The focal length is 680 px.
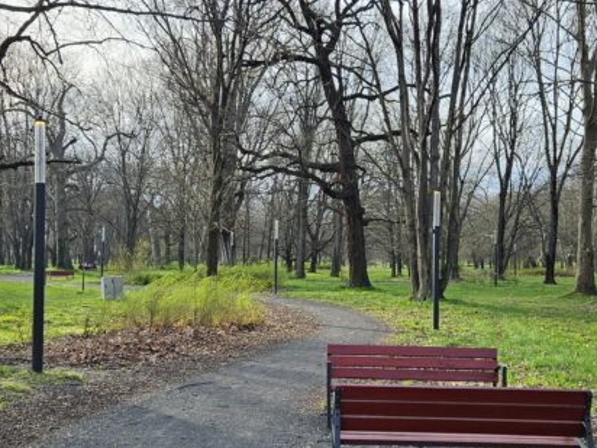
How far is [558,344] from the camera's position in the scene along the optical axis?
10.9m

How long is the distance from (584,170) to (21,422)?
12.5 m

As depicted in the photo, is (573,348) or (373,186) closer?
(573,348)

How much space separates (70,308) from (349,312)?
756 cm

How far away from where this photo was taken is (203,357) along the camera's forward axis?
32.2 ft

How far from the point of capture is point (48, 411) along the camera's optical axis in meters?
6.38

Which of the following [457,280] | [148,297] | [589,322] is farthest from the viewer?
[457,280]

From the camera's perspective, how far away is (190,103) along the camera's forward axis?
26.6 m

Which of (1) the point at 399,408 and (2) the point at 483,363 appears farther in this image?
(2) the point at 483,363

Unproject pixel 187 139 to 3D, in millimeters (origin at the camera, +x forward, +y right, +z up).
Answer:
(39754, -6514, 4937)

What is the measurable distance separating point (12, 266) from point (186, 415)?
64222mm

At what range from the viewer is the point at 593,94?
22.0 meters

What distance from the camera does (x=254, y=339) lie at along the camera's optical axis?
39.1ft

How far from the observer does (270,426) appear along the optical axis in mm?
5925

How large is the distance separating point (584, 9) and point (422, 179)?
8.71 metres

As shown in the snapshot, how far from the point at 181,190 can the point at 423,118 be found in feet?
80.3

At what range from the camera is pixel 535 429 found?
3976 millimetres

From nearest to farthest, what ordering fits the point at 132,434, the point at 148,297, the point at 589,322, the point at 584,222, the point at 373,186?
the point at 132,434 → the point at 148,297 → the point at 589,322 → the point at 584,222 → the point at 373,186

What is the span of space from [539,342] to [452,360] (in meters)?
5.55

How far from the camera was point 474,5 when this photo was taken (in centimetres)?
1837

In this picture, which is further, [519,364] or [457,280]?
[457,280]

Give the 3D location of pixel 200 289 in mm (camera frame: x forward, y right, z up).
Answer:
(12987, -1877, -1249)

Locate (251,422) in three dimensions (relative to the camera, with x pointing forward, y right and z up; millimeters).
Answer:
(6070, -423, -1777)
